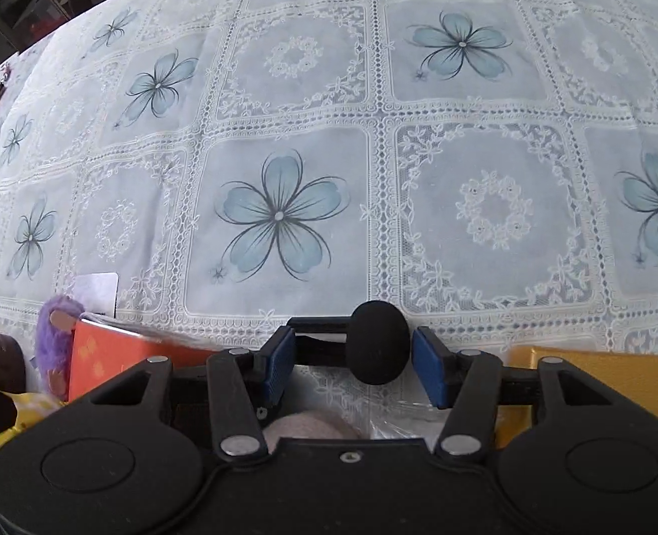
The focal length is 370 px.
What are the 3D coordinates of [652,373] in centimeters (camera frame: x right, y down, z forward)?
(15.0, 5.3, 12.2)

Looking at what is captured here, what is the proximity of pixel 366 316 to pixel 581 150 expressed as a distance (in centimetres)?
17.9

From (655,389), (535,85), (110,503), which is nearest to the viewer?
(110,503)

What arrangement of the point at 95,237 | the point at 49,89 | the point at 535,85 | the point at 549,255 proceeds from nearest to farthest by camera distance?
the point at 549,255
the point at 535,85
the point at 95,237
the point at 49,89

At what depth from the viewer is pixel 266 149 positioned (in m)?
0.234

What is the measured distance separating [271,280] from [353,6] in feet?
0.774

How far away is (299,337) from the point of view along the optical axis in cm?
15.9

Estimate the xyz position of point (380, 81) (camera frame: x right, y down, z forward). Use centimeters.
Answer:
(3.4, -12.7, 23.3)

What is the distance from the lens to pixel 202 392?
9.2 centimetres

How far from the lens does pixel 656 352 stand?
0.501 ft

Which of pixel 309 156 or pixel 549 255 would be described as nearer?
pixel 549 255

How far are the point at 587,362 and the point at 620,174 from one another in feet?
0.445

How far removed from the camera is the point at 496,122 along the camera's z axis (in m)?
0.209

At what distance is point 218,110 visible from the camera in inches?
10.00

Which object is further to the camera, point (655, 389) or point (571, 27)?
point (571, 27)

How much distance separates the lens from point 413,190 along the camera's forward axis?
0.682 ft

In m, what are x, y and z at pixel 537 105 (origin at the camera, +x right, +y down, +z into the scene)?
(0.139, -0.107, 0.206)

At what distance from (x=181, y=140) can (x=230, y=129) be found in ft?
0.142

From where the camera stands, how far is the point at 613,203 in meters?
0.180

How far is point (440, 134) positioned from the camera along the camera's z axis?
0.699ft

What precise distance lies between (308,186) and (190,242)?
0.083 metres

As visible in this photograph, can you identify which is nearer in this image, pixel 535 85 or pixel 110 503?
pixel 110 503

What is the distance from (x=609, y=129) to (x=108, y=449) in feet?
0.973
